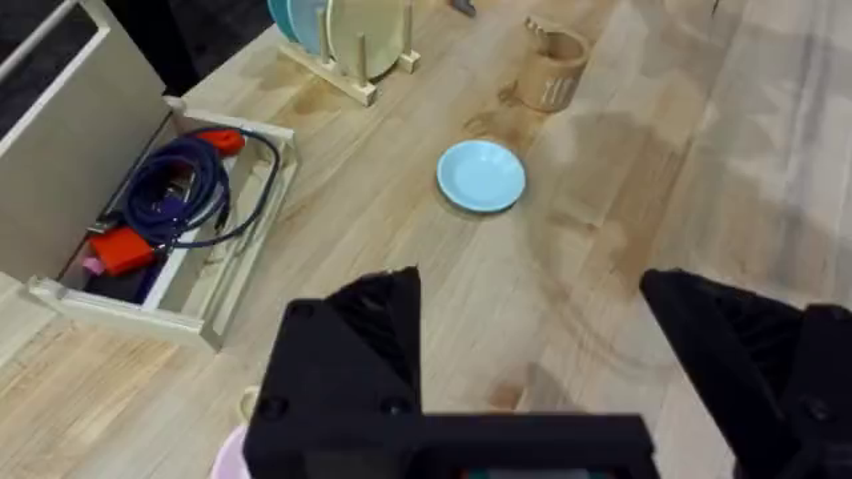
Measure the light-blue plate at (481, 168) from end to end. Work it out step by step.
Physical span ≈ 8.0 cm
Endpoints: (437, 176), (525, 176)
Span in the image = 525 − 437 = 88 px
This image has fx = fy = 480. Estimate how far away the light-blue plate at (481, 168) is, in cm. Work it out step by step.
Depth = focal length × physical span / span in the image = 480 × 8.0 / 88 = 43.6 cm
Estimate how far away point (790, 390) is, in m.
0.106
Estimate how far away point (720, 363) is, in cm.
13.0
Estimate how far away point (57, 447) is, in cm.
31.0
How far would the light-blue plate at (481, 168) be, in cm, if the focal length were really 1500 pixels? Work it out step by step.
Depth = focal length × physical span / span in the image = 1500 × 8.0 / 88 = 136.4 cm
